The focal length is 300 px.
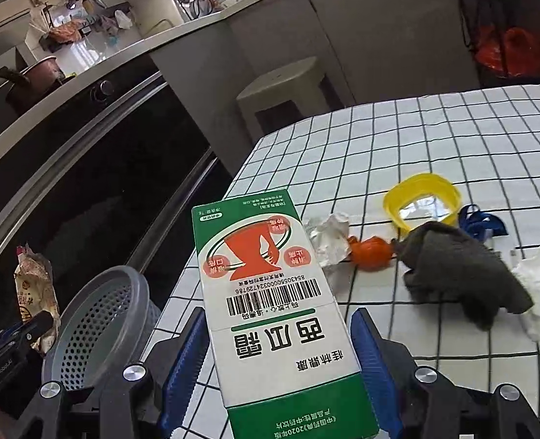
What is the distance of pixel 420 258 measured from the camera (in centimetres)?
16.0

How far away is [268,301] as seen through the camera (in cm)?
10.9

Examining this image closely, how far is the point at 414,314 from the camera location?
7.85 inches

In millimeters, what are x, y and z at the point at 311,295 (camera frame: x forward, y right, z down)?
(111, 16, 29)

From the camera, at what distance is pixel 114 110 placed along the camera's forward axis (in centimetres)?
62.2

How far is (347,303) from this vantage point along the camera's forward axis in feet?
0.777

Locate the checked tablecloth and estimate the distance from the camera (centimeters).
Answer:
(521, 147), 25.4 centimeters

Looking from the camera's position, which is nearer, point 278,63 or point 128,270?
point 128,270

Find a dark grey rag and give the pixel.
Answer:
(463, 269)

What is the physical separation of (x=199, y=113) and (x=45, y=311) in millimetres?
782

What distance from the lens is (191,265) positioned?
38.8 cm

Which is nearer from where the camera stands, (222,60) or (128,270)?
(128,270)

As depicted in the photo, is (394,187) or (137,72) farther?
(137,72)

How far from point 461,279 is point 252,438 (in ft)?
0.465

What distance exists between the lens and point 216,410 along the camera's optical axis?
21.4 cm

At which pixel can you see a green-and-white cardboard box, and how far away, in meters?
(278, 318), 0.105 meters

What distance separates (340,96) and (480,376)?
1.176 metres

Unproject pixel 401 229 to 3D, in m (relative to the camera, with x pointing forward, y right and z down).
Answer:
(0.261, 0.123, 0.008)

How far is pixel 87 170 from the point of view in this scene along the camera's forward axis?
555mm

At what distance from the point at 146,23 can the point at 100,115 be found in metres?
1.086
